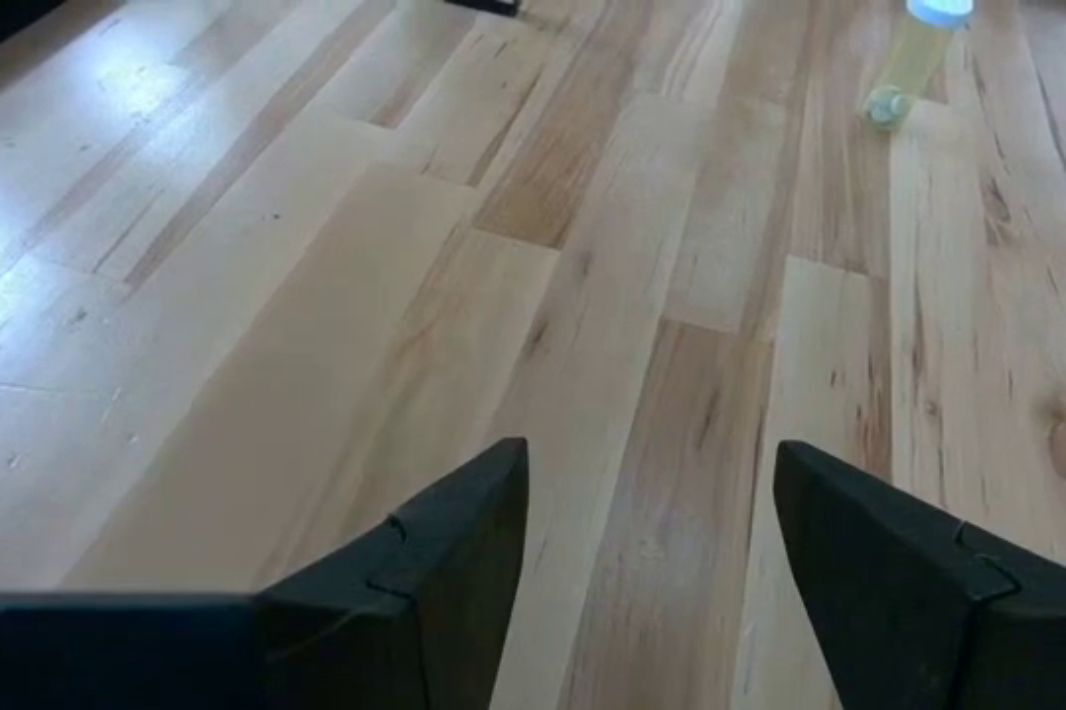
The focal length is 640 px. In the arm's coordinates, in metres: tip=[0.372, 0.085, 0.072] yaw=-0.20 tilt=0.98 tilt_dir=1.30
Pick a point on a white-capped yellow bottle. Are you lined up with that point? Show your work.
White-capped yellow bottle: at (889, 97)
Spot straight below the gripper: (615, 609)
Offset right in the image ~ 0.135 m
Offset up in the image ~ 0.237 m
Image right, in the arm's axes = (cos(yaw), sin(yaw)) = (cos(-0.20), sin(-0.20)) = (0.980, -0.199)
Image up, in the arm's axes = (-sin(yaw), cos(yaw)) = (0.199, 0.980)
Move = offset right * image right + offset up * image up = 0.135 * (0.980, -0.199) + 0.237 * (0.199, 0.980) = (0.179, 0.205) m
Target = tip + move = (0.372, 0.085) + (0.179, 0.205) = (0.551, 0.290) m
Distance to move = sqrt(0.179**2 + 0.205**2) = 0.272 m
Lined up (within 0.02 m)? 0.272 >= 0.02, so no
